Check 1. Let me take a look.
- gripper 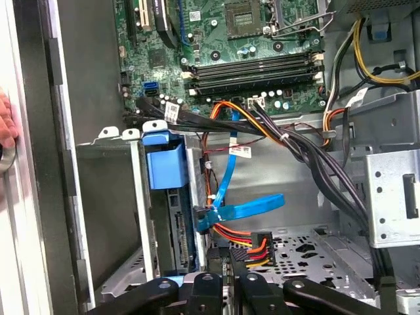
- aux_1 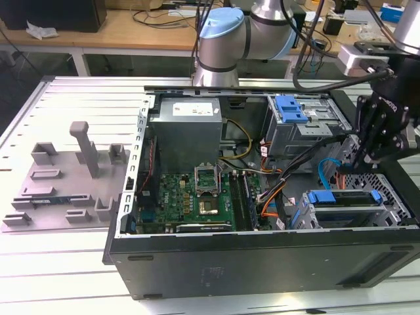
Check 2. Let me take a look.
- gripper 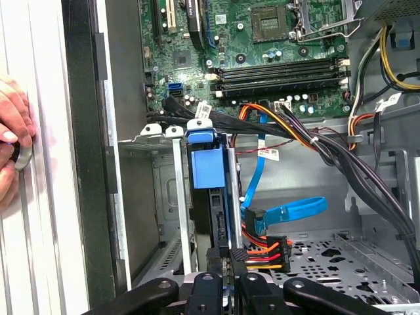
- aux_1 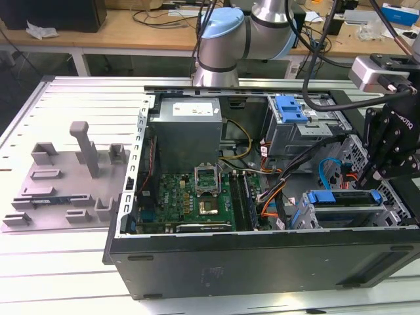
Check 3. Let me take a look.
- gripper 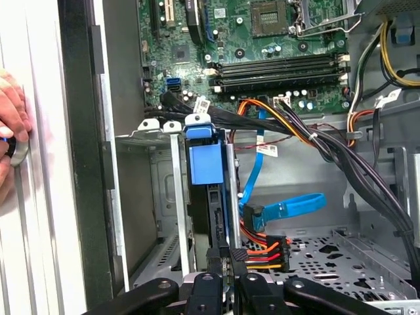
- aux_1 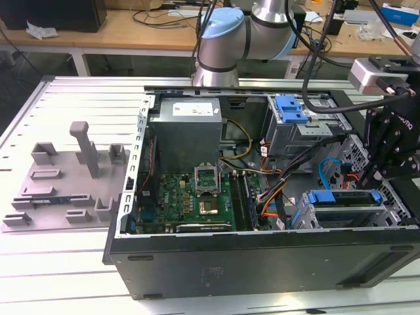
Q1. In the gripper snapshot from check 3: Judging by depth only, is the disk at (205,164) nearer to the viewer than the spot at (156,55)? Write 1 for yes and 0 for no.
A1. 1

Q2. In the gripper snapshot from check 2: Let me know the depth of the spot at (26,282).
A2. ~14.2 inches

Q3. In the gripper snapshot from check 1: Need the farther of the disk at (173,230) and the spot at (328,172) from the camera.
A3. the spot at (328,172)

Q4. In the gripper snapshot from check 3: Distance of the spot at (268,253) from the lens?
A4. ~7.0 inches

